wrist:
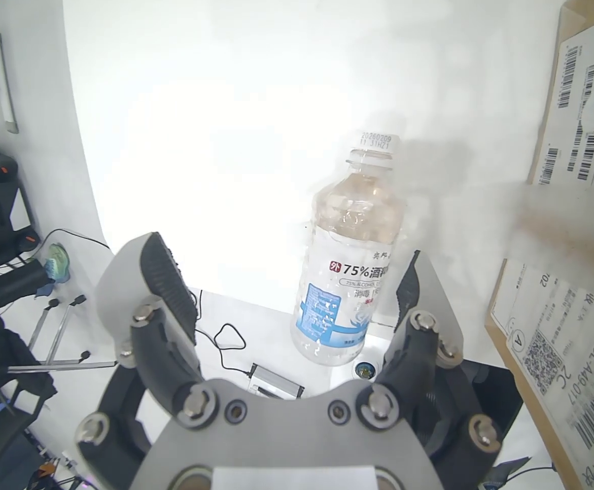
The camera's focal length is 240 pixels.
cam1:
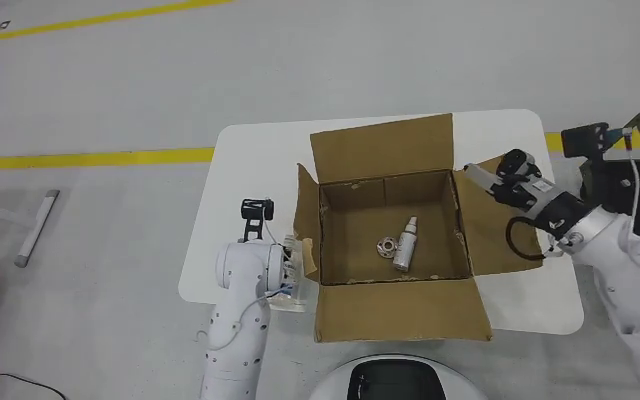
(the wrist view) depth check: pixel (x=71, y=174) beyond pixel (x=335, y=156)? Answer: yes
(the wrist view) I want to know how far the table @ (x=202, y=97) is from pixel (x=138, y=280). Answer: 19.4 centimeters
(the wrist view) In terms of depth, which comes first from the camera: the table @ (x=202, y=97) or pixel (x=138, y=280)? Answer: pixel (x=138, y=280)
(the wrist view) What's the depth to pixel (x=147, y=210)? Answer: 27.4 centimeters
